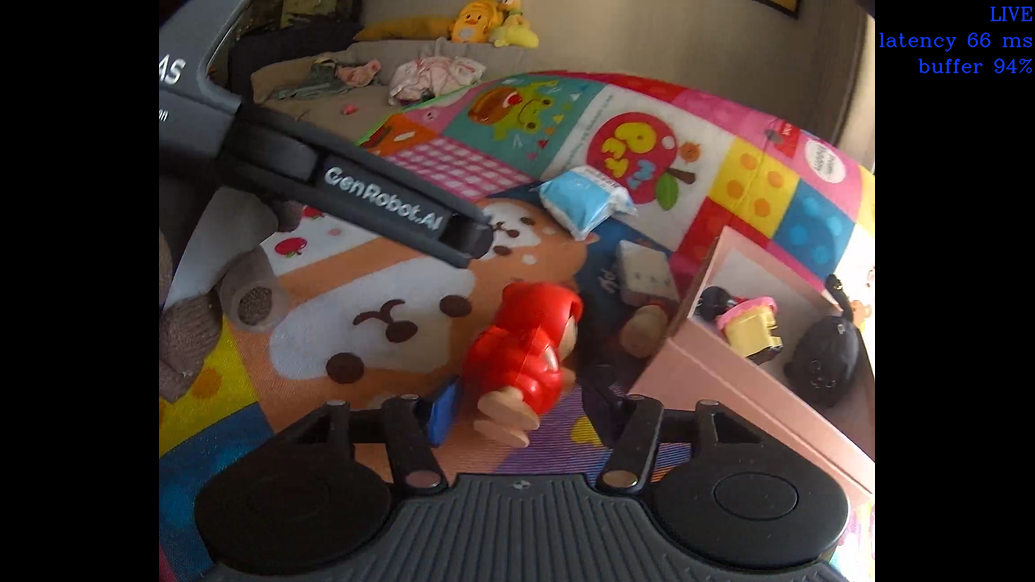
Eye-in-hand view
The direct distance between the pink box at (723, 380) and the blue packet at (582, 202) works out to 0.225 m.
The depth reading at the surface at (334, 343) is 0.171 m.
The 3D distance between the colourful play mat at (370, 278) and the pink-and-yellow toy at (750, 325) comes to 0.289 m.
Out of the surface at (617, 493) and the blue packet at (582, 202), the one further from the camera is the blue packet at (582, 202).
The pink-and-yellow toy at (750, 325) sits 0.214 m from the camera.
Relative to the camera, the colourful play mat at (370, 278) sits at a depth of 0.224 m.
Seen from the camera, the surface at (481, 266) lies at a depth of 0.261 m.
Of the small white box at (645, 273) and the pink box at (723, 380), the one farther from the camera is the small white box.
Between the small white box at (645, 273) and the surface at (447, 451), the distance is 0.209 m.
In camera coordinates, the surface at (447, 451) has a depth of 0.150 m.
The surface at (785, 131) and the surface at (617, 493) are 0.503 m apart.
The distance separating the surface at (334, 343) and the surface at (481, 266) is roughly 0.129 m.
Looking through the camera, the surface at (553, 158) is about 0.425 m away.
